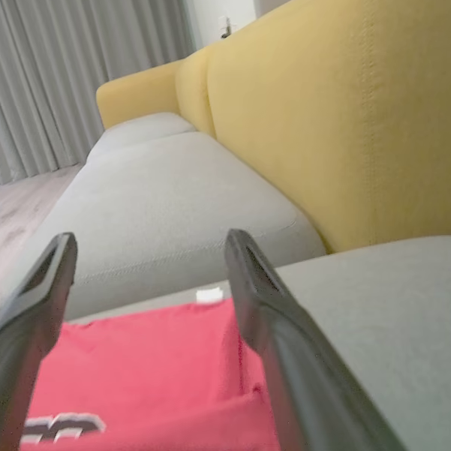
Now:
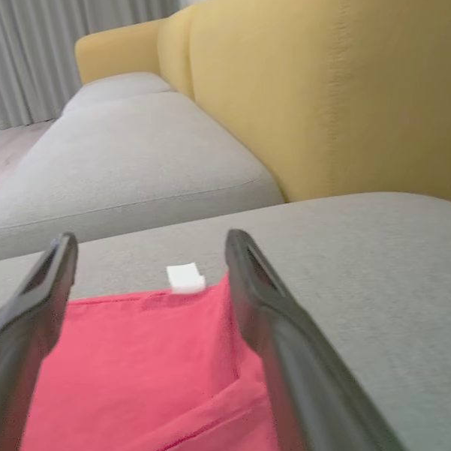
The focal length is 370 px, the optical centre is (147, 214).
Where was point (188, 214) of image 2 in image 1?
[222, 266]
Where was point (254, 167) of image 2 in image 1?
[287, 211]
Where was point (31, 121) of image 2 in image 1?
[57, 166]
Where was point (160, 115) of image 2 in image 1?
[184, 159]
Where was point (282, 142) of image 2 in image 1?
[315, 183]
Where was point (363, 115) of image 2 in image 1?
[403, 153]
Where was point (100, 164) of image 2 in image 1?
[127, 217]
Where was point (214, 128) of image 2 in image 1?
[240, 169]
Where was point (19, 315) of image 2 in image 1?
on the gripper
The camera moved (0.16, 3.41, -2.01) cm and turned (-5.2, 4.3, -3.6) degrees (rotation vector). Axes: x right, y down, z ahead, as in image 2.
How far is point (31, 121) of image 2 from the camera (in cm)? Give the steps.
In image 1: (57, 166)
Lens distortion: small
With the camera's turn undone = (57, 166) rotated by (5.2, -4.3, 3.6) degrees = (30, 123)
Shift in y = 123 - 121 = 2 px, too small to triangulate
Estimated depth: about 355.1 cm
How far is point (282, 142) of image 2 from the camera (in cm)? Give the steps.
In image 1: (315, 183)
Lens distortion: small
With the camera's turn undone = (315, 183) rotated by (5.2, -4.3, 3.6) degrees = (287, 160)
Shift in y = 160 - 142 = 18 px
Pixels from centre = 160 - 214 = -54 px
Depth = (focal length * move down - pixels from centre * move ahead) / shift = (370 * 3.41 - (-54) * (-2.01)) / 18 = (1261.7 - 108.54) / 18 = 1153.16 / 18 = 64.1 cm
